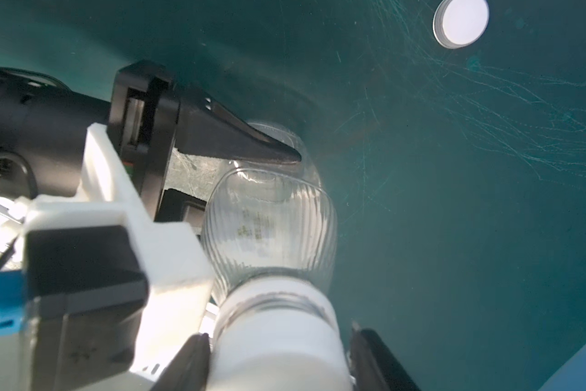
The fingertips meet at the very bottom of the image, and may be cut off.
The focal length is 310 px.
How far laterally do the gripper fingers have to travel to be aligned with the white cap near (278,377)?
-> left 5 mm
